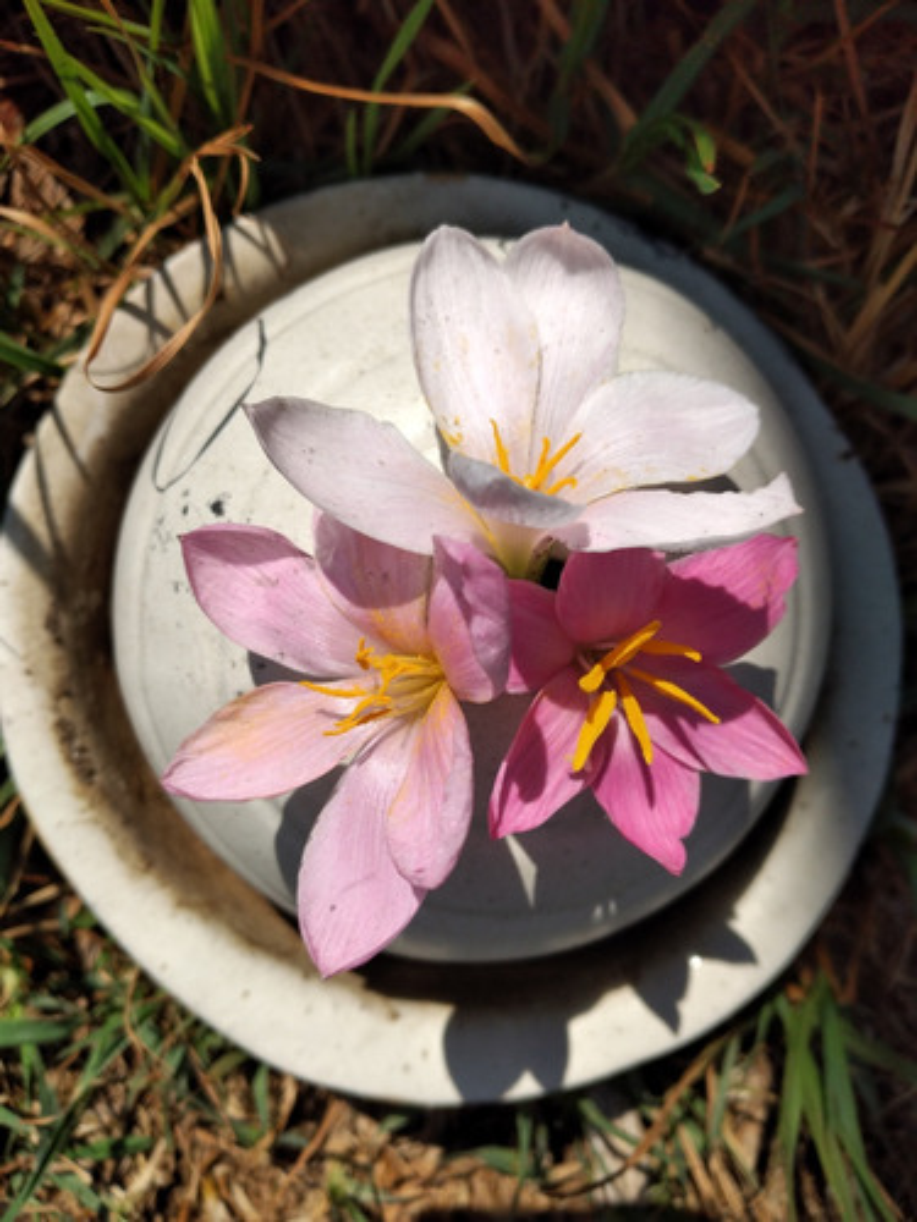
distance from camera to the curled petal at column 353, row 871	24.9 centimetres
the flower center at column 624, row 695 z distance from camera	25.0 centimetres
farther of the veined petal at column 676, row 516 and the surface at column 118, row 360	the surface at column 118, row 360
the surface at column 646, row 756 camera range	24.9 centimetres
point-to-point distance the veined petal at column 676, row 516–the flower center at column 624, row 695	2.9 centimetres
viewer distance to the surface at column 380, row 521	23.4 centimetres
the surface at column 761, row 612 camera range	25.7 centimetres
